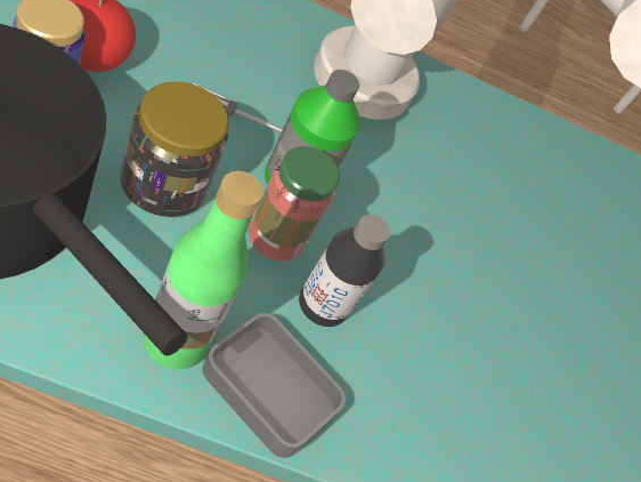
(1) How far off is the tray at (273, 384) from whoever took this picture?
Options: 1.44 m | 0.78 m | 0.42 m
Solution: 0.78 m
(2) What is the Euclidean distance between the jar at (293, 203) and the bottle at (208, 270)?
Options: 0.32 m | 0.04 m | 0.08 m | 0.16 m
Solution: 0.16 m
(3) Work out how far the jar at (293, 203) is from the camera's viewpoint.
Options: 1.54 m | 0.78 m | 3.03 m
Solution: 0.78 m
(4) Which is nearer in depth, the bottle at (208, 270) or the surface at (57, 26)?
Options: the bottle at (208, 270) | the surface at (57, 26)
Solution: the bottle at (208, 270)
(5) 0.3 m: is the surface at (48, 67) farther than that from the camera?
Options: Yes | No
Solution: Yes
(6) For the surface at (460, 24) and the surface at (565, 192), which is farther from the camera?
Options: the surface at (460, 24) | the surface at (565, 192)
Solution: the surface at (460, 24)
